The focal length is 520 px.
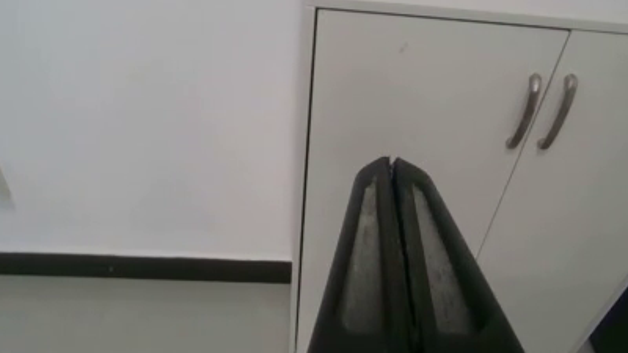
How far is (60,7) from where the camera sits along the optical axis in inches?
31.83

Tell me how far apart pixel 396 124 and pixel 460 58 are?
0.099 m

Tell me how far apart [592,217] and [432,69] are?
35.7 centimetres

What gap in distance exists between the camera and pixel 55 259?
3.847 feet

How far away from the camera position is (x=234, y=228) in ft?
3.680

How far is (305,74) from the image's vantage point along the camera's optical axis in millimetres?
519

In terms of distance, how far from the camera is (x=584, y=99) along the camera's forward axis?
0.569 m

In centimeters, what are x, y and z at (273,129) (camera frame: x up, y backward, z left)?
(8.5, -94.7, 7.1)

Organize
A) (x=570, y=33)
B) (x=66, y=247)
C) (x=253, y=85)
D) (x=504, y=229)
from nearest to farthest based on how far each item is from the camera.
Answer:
1. (x=570, y=33)
2. (x=504, y=229)
3. (x=253, y=85)
4. (x=66, y=247)

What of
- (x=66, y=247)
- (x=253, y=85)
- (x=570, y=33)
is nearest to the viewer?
(x=570, y=33)

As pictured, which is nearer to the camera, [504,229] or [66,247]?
[504,229]

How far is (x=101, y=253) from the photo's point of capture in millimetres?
1174

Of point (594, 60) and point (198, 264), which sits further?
point (198, 264)

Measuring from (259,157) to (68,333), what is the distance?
22.44 inches

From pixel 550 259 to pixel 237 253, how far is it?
0.675 metres

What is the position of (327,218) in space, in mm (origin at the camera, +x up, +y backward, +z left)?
(-55, -665, -18)

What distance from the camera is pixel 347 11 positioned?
486 millimetres

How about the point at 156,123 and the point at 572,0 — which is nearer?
the point at 572,0

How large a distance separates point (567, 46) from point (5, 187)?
102.3cm

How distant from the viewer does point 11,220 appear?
43.67 inches

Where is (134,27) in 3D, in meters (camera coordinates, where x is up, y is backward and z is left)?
(0.230, -0.827, 0.276)

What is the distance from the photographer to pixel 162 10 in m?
0.809

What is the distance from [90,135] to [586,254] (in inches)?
34.05
